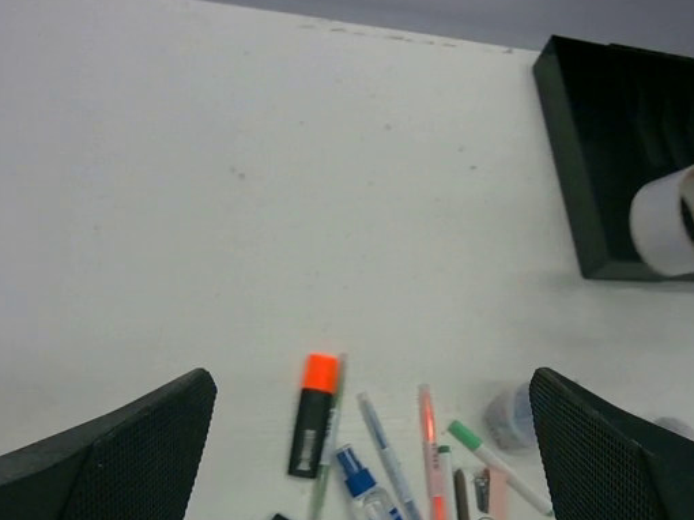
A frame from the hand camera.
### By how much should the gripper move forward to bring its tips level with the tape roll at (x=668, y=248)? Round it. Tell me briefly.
Approx. 9 inches.

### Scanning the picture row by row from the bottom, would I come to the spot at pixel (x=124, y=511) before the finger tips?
Yep.

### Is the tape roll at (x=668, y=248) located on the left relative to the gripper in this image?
nope

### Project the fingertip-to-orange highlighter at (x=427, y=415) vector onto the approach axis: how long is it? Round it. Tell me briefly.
Estimated 7 inches.

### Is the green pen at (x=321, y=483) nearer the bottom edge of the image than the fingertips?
Yep.

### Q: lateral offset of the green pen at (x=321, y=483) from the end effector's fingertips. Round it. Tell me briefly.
Looks like 2 inches to the left.

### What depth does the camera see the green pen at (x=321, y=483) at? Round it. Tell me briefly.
Roughly 17 inches from the viewpoint.

